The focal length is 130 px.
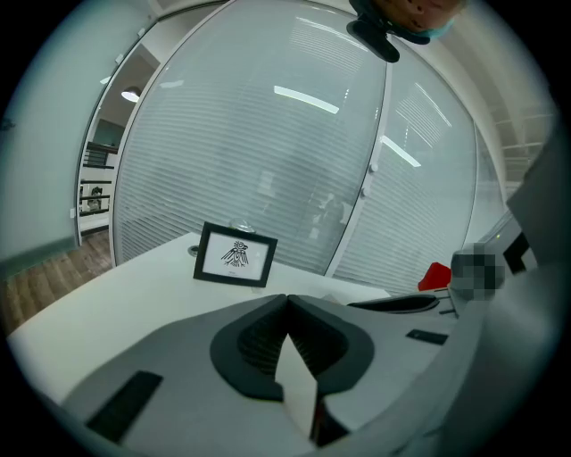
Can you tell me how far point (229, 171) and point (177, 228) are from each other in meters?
0.29

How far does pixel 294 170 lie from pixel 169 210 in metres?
0.48

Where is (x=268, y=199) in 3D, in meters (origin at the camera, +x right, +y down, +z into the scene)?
(-0.051, -0.088, 0.424)

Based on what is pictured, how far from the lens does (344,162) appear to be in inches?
16.15

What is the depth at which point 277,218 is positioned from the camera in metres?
0.44

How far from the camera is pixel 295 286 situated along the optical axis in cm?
32.6

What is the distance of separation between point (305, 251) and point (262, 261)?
225 millimetres

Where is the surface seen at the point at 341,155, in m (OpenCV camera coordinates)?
(0.191, -0.241, 0.405)

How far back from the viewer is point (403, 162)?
408 millimetres

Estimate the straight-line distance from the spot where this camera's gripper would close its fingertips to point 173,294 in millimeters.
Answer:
199

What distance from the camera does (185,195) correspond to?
0.41m

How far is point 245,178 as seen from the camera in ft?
1.34

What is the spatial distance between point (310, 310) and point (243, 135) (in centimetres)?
49.0

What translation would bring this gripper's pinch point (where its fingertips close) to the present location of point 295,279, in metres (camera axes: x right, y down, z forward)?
(0.022, 0.093, 0.244)

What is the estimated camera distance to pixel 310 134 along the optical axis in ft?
1.27

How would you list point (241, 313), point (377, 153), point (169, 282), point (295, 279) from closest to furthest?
point (241, 313), point (169, 282), point (295, 279), point (377, 153)

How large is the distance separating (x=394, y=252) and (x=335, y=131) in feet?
1.76

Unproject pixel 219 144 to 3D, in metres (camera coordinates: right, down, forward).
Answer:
(-0.216, -0.276, 0.381)

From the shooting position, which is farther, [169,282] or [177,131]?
[177,131]

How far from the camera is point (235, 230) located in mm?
247

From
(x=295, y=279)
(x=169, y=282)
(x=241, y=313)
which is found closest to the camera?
(x=241, y=313)

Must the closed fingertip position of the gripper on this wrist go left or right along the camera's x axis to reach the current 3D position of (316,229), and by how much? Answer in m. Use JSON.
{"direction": "right", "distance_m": 0.099}

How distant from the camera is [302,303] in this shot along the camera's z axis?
83 millimetres

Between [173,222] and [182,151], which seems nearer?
[182,151]

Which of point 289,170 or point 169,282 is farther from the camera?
point 289,170

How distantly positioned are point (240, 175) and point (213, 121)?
0.23m

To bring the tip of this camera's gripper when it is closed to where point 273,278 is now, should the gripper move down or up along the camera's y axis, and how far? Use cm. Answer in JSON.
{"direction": "down", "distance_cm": 7.7}
